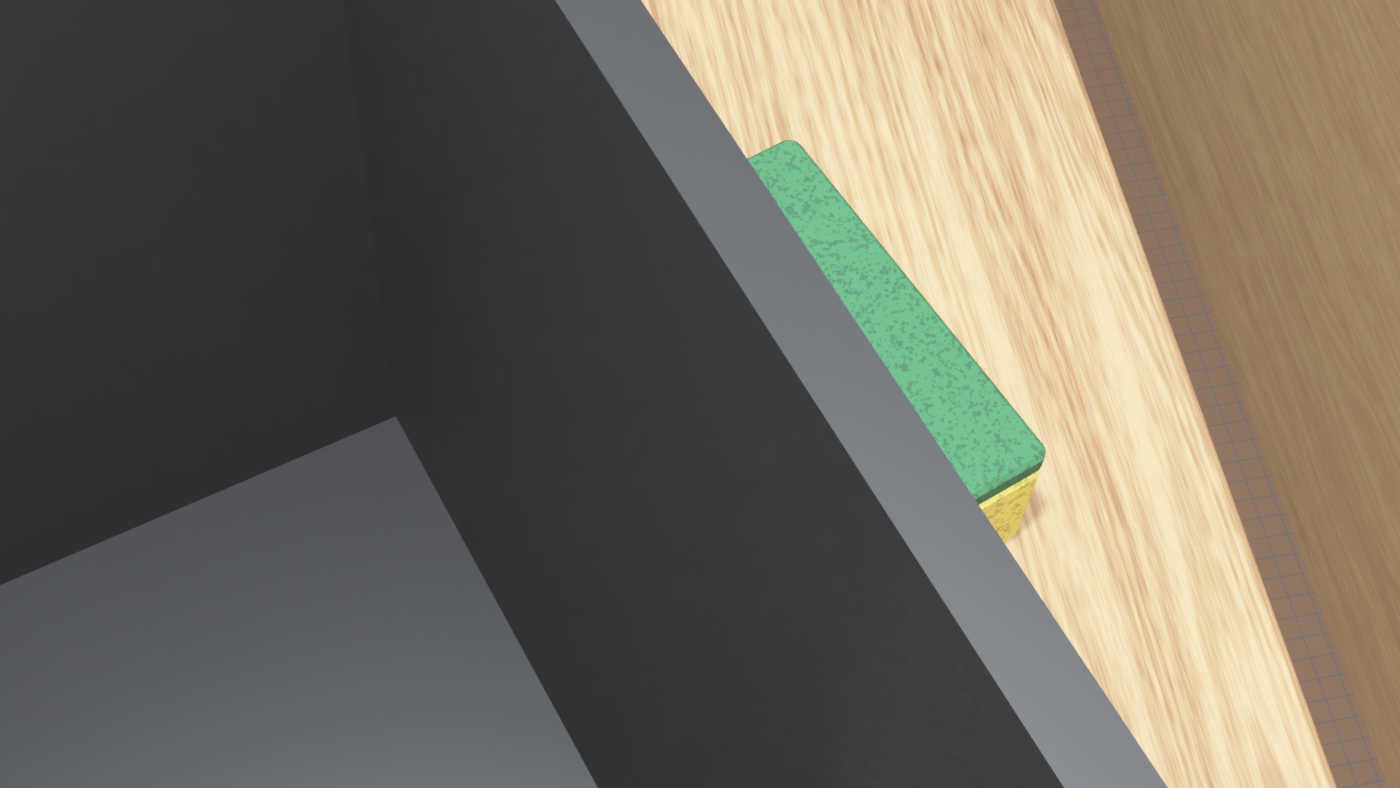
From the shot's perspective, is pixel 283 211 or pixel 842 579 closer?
pixel 842 579

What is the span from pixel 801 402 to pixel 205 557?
0.826ft

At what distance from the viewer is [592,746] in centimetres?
44.1

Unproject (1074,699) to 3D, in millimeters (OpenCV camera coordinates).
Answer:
(37, 30, 231)

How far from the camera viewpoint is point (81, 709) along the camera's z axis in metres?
0.456

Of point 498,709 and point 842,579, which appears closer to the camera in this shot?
point 842,579

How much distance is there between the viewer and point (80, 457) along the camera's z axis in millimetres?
446

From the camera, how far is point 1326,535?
1268 mm

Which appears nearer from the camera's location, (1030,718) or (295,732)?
(1030,718)

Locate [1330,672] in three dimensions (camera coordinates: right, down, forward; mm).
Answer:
(344, 152, 1270)

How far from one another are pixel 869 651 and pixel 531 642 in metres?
0.199

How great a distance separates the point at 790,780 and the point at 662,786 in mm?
82

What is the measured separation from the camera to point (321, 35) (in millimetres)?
382

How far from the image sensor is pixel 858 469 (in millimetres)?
243

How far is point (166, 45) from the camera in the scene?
0.366 metres

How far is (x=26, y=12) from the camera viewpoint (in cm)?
34.5

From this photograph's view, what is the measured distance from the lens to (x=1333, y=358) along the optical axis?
4.016 feet

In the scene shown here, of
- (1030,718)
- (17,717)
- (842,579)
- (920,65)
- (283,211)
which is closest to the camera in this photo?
(1030,718)

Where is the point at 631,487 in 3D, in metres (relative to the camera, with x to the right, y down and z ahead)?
(-0.010, 0.013, 0.333)

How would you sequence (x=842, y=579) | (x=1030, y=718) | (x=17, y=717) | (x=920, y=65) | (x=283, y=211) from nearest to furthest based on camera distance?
(x=1030, y=718) → (x=842, y=579) → (x=283, y=211) → (x=17, y=717) → (x=920, y=65)

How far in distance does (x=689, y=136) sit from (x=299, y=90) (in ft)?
0.474

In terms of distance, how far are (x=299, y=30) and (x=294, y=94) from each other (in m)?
0.016

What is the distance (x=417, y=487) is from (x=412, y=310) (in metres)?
0.066
